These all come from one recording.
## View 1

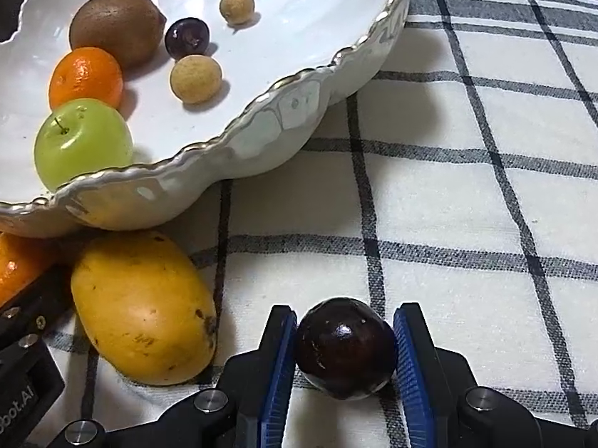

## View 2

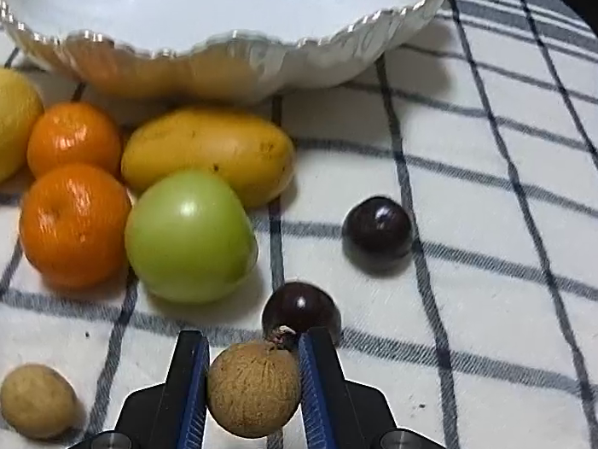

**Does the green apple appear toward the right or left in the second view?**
Left.

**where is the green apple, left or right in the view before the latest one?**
Left.

